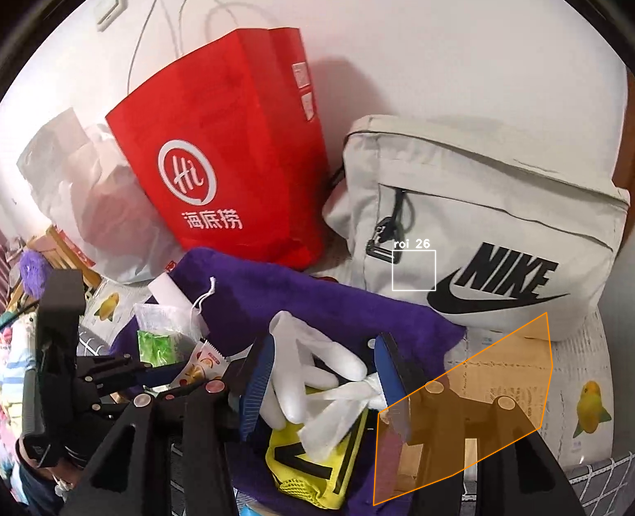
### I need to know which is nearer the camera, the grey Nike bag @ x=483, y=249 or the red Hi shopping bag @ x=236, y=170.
The grey Nike bag.

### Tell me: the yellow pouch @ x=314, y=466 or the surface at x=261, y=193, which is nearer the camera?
The yellow pouch @ x=314, y=466.

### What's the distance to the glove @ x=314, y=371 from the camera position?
17.3 cm.

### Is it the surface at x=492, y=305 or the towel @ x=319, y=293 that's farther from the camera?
The towel @ x=319, y=293.

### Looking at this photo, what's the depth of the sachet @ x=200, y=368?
19.1 cm.

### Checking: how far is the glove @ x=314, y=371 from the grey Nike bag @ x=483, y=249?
16.1 cm.

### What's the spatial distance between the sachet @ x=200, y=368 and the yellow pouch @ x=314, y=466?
12.7 cm.

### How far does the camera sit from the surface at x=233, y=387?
7.4 cm.

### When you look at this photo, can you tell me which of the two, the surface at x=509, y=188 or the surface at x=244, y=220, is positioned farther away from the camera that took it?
The surface at x=244, y=220.

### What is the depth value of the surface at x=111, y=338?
29.6 cm.

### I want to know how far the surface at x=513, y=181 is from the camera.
15.0 cm.

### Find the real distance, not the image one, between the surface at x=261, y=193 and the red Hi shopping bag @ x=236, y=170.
3.3 cm.

